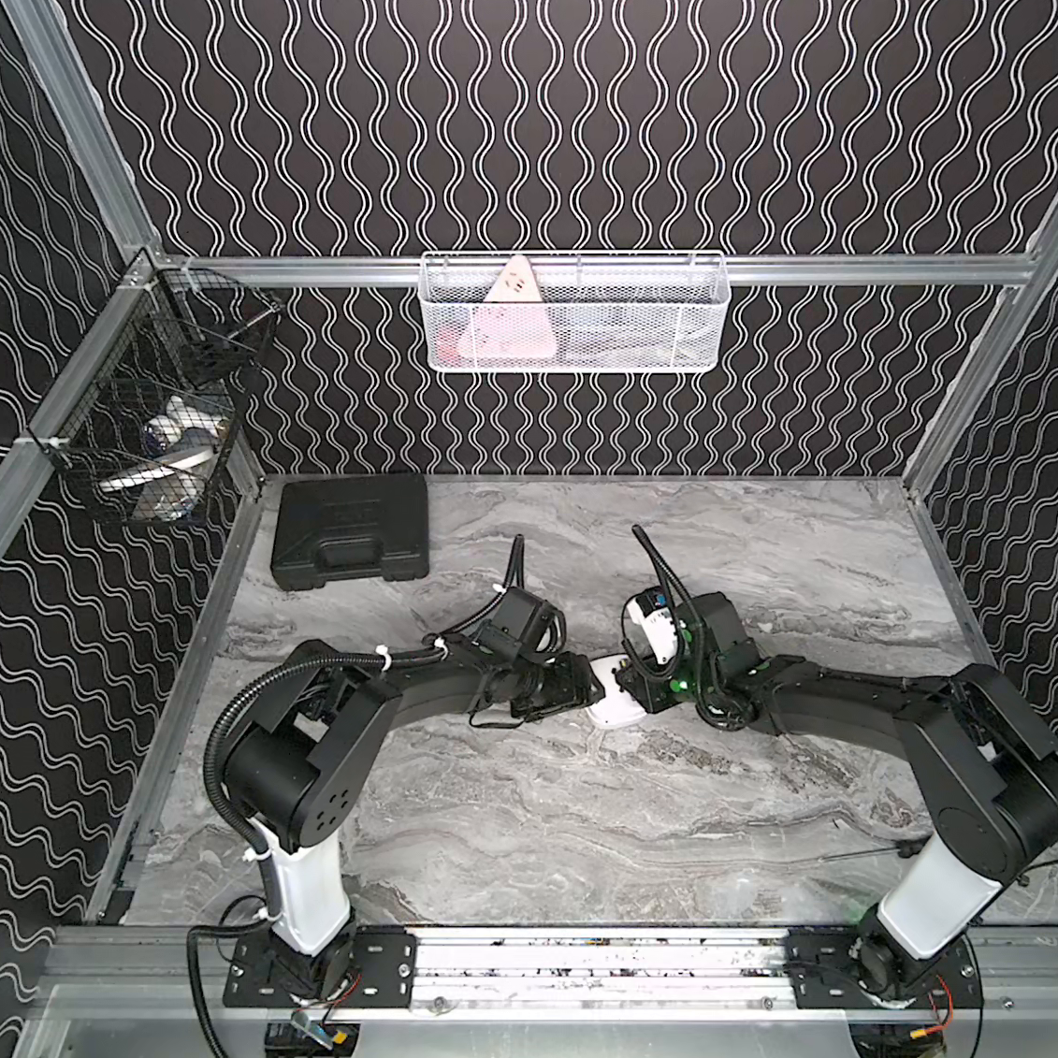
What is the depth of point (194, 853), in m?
0.841
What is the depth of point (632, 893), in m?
0.812
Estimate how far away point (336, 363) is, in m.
1.099
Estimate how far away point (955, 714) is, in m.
0.532
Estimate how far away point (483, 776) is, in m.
0.898
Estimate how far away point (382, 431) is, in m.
1.207
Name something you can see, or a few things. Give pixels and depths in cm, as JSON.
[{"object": "pink triangular card", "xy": [512, 323], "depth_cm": 88.2}, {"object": "silver items in black basket", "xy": [177, 443], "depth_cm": 87.7}, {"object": "aluminium base rail", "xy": [82, 973], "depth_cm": 77.0}]
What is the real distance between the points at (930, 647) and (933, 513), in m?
0.347
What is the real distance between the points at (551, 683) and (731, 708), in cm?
22.5
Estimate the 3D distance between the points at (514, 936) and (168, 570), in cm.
69.9
